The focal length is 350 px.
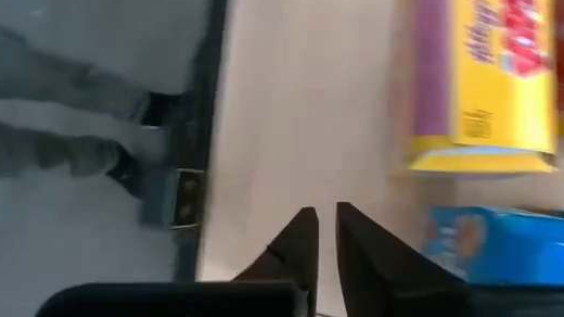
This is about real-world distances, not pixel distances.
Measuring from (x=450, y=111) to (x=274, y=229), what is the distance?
198 mm

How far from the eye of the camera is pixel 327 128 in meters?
0.263

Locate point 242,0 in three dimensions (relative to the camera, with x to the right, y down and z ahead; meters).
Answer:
(-0.034, -0.136, 0.306)

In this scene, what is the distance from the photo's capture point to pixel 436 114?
0.103 metres

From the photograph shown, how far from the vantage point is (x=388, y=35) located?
23.7 centimetres

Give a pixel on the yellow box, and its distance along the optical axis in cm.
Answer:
(486, 70), 9.9 cm

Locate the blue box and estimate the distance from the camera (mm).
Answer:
[535, 249], 90 mm

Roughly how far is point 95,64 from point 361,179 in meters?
1.388

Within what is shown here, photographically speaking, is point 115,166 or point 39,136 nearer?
point 39,136

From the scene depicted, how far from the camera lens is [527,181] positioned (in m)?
0.207

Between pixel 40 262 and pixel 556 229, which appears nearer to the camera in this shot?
pixel 556 229

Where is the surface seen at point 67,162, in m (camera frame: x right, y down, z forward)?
(-0.578, 0.010, 0.972)

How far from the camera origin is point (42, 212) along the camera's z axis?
4.210 feet

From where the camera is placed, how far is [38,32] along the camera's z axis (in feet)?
4.712

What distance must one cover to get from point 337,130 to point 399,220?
0.077 m

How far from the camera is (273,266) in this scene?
0.218 feet

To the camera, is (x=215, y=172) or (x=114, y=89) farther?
(x=114, y=89)

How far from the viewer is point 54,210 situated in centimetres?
127.1

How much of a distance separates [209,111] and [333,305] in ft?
0.601
